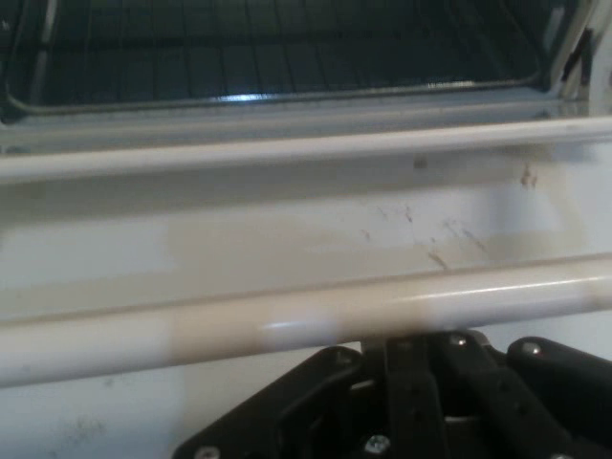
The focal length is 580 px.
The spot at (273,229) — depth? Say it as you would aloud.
Thirty-nine centimetres
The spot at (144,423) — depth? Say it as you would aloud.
Thirty-one centimetres
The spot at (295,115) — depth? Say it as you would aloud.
Forty-one centimetres
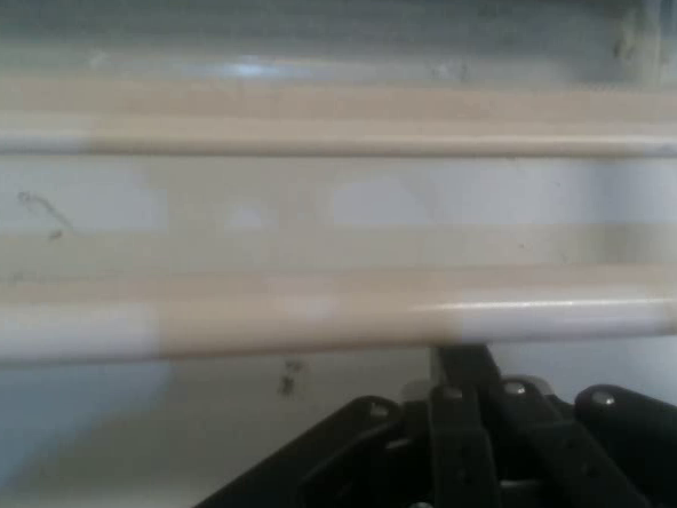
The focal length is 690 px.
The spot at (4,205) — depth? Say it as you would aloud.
Thirty centimetres
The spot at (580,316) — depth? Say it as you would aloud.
Sixteen centimetres
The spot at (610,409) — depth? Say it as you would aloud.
Thirteen centimetres
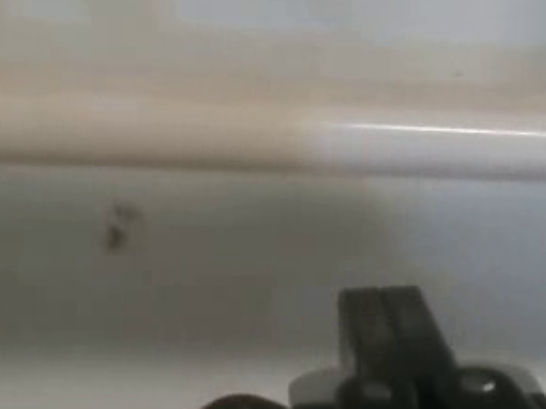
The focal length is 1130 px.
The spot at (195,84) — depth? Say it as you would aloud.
Twenty centimetres
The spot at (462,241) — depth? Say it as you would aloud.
Thirty-five centimetres
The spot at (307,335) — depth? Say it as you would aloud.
Thirty-three centimetres
